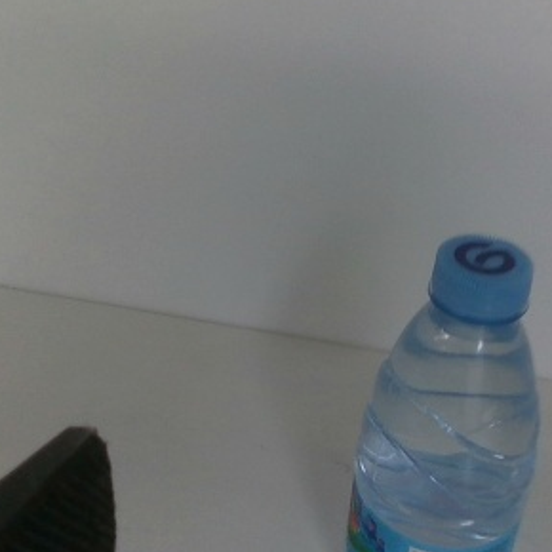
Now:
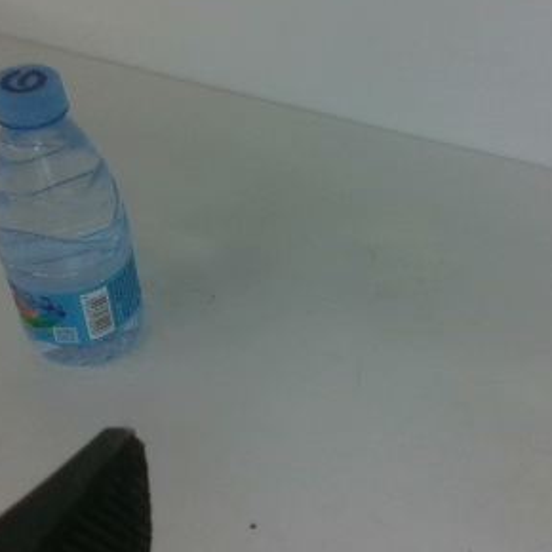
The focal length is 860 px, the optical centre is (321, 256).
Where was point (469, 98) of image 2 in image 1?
[193, 262]
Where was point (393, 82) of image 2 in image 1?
[94, 248]
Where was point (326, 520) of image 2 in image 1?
out of view
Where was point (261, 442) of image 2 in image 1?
out of view
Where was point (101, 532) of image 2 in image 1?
on the gripper
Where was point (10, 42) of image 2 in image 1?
out of view
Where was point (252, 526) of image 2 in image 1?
out of view
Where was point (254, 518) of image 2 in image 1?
out of view
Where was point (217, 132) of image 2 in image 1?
out of view
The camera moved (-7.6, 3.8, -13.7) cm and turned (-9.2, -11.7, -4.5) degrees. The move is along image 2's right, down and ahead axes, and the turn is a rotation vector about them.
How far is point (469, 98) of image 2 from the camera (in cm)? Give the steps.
Match in image 1: (193, 262)
Lens distortion: small
Without the rotation = (193, 262) rotated by (9.2, 11.7, 4.5) degrees = (375, 120)
Shift in x = 375 − 469 = -94 px
Pixels from centre = 375 − 321 = 54 px
Depth = (focal length × move right − pixels from centre × move ahead) / shift = (860 × (-7.6) − 54 × (-13.7)) / (-94) = (-6536 − (-739.8)) / (-94) = -5796.2 / (-94) = 61.7 cm
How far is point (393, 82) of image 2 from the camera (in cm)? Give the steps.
Match in image 1: (94, 248)
Lens distortion: small
Without the rotation = (94, 248) rotated by (9.2, 11.7, 4.5) degrees = (279, 100)
Shift in x = 279 − 393 = -114 px
Pixels from centre = 279 − 321 = -42 px
Depth = (focal length × move right − pixels from centre × move ahead) / shift = (860 × (-7.6) − (-42) × (-13.7)) / (-114) = (-6536 − 575.4) / (-114) = -7111.4 / (-114) = 62.4 cm
